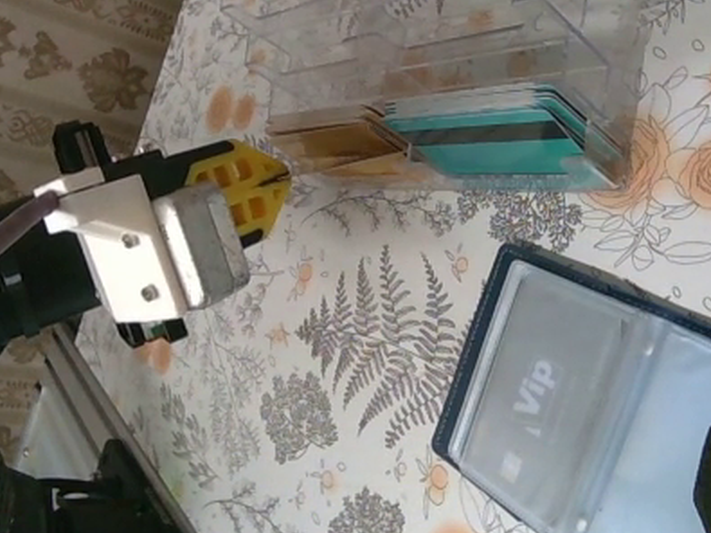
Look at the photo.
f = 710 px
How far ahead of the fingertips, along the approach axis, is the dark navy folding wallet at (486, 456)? About 15.4 centimeters.
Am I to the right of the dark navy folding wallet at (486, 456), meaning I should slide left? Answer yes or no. No.
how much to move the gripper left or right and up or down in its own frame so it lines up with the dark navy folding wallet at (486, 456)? 6.0 centimeters right, 15.6 centimeters down.
